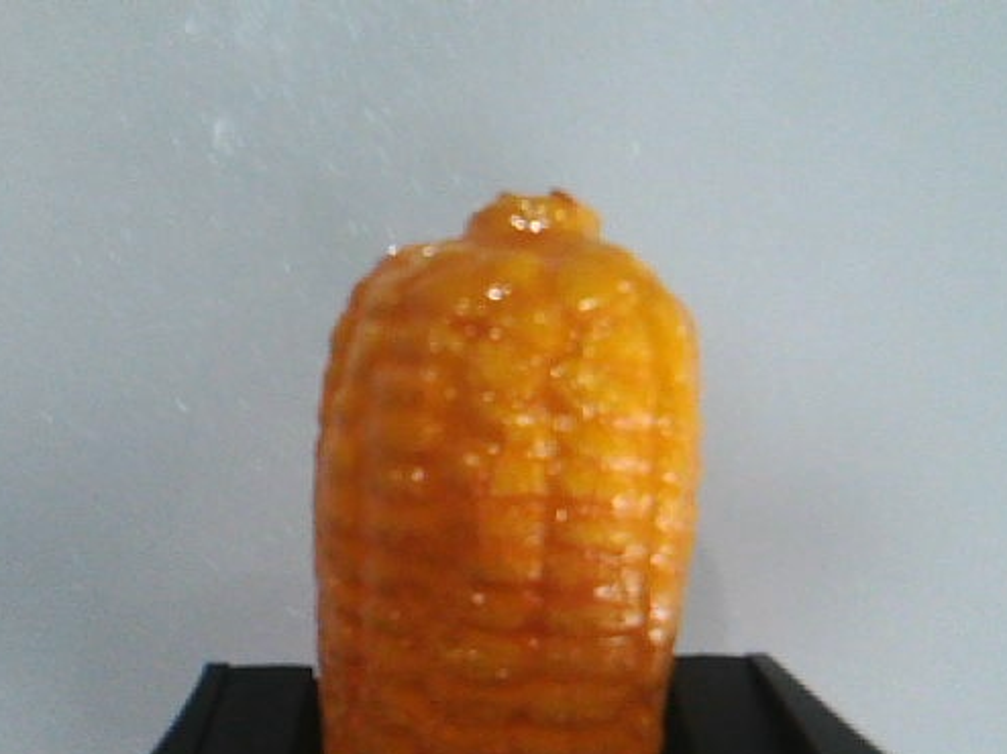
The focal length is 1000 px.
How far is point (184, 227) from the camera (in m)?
0.167
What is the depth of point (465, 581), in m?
0.093
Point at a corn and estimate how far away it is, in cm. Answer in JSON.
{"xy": [510, 591], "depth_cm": 9.2}
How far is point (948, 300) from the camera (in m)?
0.167
